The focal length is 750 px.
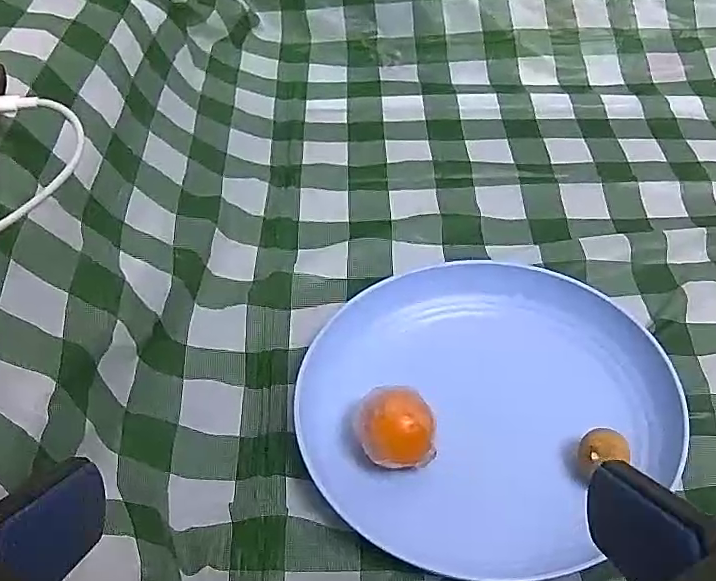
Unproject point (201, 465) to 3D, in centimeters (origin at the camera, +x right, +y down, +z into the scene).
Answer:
(-7.7, 8.6, 35.3)

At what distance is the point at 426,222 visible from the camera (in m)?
0.495

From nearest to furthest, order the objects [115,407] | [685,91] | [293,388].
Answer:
[115,407]
[293,388]
[685,91]

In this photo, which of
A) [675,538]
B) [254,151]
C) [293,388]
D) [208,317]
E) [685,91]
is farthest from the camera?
[685,91]

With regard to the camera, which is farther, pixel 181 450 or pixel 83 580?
pixel 181 450

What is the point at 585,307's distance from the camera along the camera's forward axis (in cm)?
41.0

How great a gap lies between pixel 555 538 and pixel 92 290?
249mm

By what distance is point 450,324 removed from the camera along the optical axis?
419mm

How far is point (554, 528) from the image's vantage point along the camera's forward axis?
1.078 ft

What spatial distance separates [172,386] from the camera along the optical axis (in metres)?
0.377

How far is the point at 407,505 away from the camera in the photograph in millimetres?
339

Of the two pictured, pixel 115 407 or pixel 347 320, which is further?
pixel 347 320

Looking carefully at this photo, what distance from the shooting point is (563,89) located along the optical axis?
0.604 meters

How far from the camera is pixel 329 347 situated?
389mm

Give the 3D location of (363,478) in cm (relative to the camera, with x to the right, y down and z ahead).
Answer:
(0.3, 8.9, 34.6)

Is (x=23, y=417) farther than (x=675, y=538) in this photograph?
Yes

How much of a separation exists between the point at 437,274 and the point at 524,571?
180mm

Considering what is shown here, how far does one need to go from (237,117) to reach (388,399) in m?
0.298

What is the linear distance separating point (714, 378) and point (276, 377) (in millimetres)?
247

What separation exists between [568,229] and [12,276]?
0.350 m

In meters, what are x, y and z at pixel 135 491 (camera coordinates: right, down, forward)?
(-0.102, 0.092, 0.322)

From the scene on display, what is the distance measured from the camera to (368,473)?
13.75 inches

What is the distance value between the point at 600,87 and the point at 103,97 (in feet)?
1.348
